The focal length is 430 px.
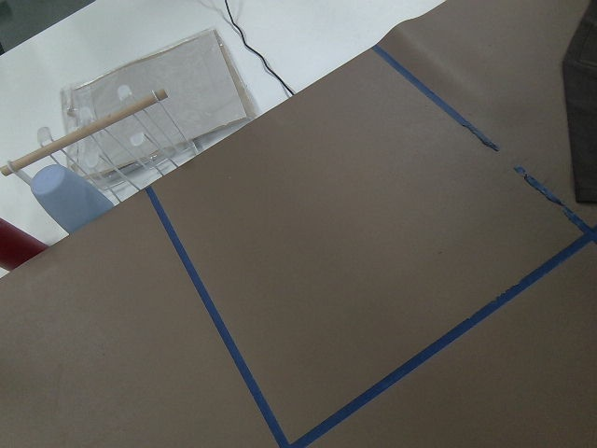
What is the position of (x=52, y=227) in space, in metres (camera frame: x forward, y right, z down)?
(0.740, -0.421, 0.001)

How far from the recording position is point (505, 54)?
2.008 ft

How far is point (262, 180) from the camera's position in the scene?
0.59 metres

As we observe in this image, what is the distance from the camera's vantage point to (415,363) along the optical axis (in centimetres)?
45.4

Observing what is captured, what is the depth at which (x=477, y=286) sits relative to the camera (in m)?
0.48

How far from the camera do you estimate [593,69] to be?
572mm

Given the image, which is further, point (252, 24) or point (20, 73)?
point (20, 73)

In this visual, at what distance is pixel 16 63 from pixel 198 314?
838mm

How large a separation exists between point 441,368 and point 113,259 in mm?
431

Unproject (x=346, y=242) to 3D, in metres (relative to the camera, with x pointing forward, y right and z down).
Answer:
(0.530, 0.058, 0.019)

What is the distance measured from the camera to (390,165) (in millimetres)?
567

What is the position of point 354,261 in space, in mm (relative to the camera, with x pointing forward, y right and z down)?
(517, 67, 42)

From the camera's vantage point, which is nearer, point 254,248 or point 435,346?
point 435,346

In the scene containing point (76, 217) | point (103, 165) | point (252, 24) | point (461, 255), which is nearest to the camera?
point (461, 255)

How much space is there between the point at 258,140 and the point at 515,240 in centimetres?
36.1

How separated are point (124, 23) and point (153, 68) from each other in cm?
18.9

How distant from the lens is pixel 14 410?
51.3 cm

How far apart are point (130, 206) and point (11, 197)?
33.4 centimetres

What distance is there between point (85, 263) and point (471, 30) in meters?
0.65

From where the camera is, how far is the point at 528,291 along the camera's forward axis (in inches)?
18.30

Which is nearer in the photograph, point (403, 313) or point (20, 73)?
point (403, 313)

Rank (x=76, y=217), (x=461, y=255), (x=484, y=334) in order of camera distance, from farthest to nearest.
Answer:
(x=76, y=217)
(x=461, y=255)
(x=484, y=334)

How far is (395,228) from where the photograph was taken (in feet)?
1.73
